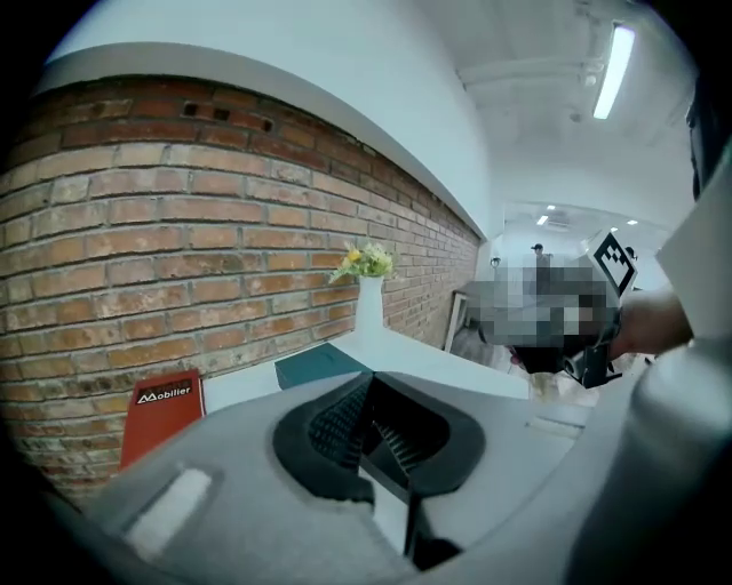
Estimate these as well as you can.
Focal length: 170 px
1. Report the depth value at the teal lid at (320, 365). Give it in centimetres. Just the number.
35.4
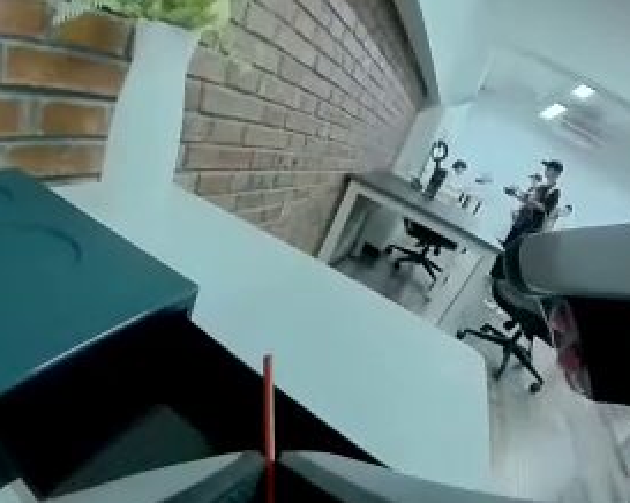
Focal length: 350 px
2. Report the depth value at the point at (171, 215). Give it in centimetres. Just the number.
46.7
